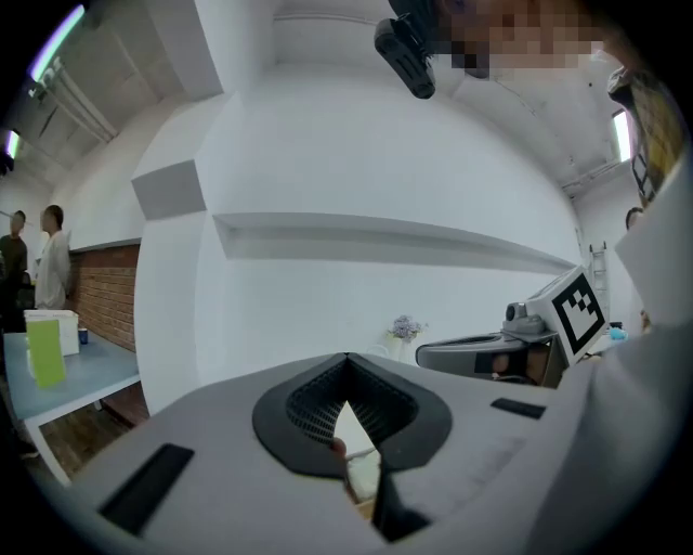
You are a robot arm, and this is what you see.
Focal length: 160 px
**Checking: how far is point x=317, y=237 from my camera right now? Answer in inches. Don't use digits.**
Twenty-eight inches

**Checking: how far is point x=227, y=206 from my camera right now? Answer in inches. Don't use digits.**
Twenty-one inches

**Checking: how far is point x=467, y=250 from my camera right now? Answer in inches. Don't use digits.**
Thirty-four inches

**Checking: how far is point x=396, y=356 from my camera right now? Answer in inches. Don't use digits.**
Twenty-six inches

**Checking: how far is point x=396, y=246 from my camera right now? Answer in inches. Don't use digits.**
Thirty-one inches

**Checking: how far is point x=280, y=234 from my camera right now? Answer in inches. Don't use digits.**
Twenty-eight inches

**Tell me how far into the scene point x=302, y=165 sits, measured from the camera. Answer in inches. Don't use digits.**
Twenty-two inches

